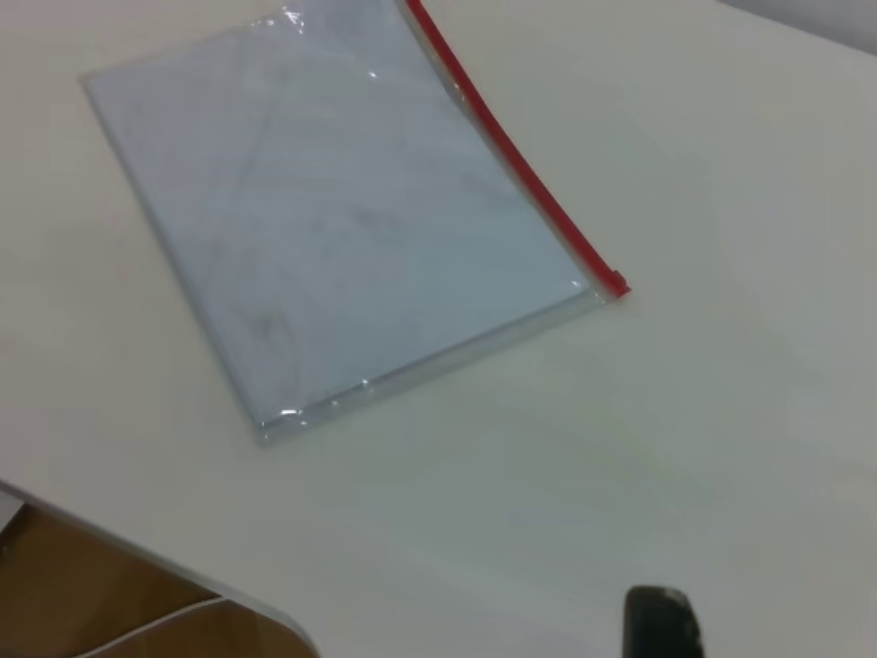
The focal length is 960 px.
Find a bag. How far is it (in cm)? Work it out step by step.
Location: (348, 224)
Edge pixels: (177, 275), (492, 117)
Size in pixels = sqrt((492 - 177)**2 + (275 - 117)**2) = 352 px
True size ~ 23.5 cm
Distance = focal length * true size / size in pixels = 960 * 23.5 / 352 = 64.1 cm
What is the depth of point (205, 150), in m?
0.626
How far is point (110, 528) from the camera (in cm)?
48.8
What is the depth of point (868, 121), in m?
0.691
